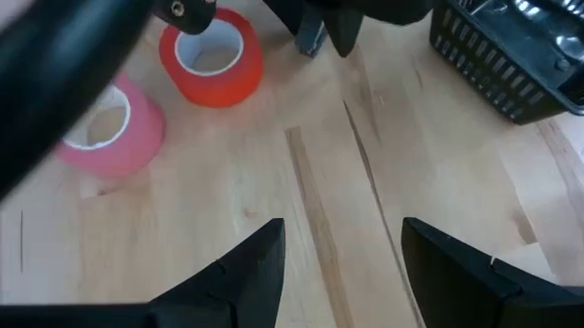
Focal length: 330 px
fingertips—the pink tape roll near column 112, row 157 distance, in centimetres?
15 centimetres
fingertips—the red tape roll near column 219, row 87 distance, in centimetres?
14 centimetres
